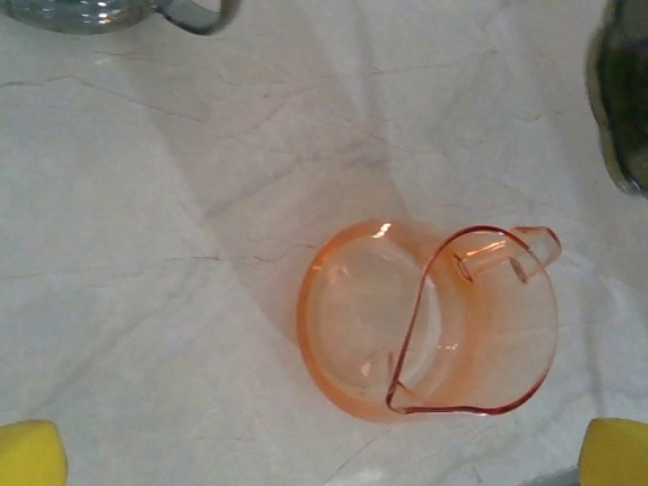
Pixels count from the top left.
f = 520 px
Query: Find the distance between pixel column 536, row 322 and the camera. In mm, please.
Result: About 334mm from the camera.
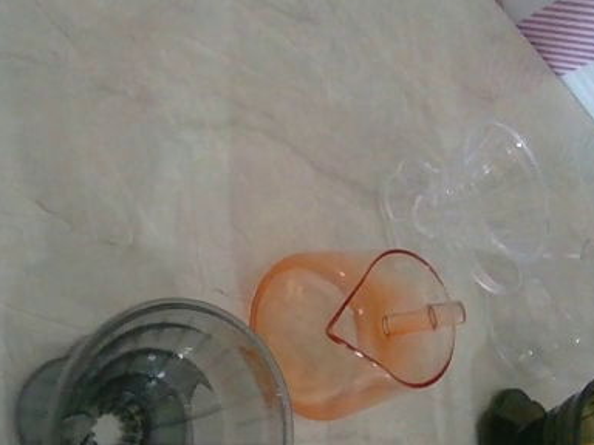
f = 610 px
Query: Find the distance between pixel column 160, row 411 and the camera. In mm, please.
Result: About 283mm from the camera.
